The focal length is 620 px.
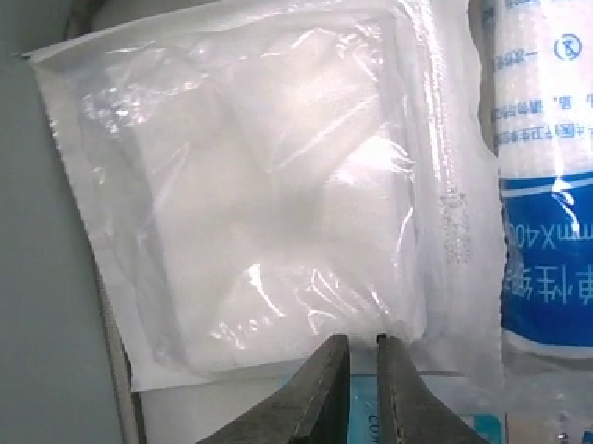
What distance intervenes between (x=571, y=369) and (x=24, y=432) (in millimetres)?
127

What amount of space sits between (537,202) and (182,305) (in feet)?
0.29

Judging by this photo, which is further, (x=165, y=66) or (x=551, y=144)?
(x=165, y=66)

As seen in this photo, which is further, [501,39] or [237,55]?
[237,55]

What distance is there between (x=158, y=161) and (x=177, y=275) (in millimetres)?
27

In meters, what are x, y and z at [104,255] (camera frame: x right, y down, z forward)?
(-0.049, 0.009, 0.167)

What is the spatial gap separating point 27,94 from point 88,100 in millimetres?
14

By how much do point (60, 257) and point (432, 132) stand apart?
9.8 centimetres

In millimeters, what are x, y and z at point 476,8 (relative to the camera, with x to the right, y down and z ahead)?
(37, -44, 126)

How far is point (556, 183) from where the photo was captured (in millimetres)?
112

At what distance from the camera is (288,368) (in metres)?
0.15

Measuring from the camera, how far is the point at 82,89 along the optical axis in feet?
0.52

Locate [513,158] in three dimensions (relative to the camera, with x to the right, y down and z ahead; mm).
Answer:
(43, -13, 119)

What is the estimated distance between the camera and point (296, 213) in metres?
0.14

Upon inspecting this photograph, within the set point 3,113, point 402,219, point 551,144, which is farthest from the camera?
point 3,113

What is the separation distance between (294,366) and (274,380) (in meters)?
0.01

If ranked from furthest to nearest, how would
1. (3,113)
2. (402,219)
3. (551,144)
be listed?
1. (3,113)
2. (402,219)
3. (551,144)

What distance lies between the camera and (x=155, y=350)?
0.17 meters

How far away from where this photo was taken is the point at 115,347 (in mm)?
176

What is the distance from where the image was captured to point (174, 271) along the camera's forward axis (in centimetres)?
15.3

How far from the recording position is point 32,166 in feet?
0.52

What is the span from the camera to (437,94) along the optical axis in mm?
128

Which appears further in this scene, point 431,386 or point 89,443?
point 89,443
